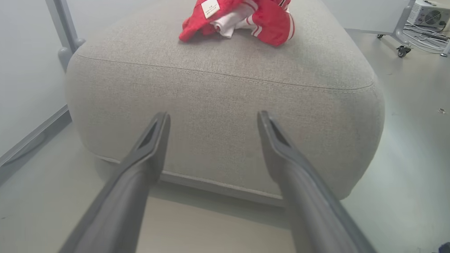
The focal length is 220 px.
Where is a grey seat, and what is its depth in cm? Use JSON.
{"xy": [222, 79], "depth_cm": 31.4}
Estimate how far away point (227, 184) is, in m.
0.402
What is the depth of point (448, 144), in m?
0.664
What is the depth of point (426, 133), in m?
0.709
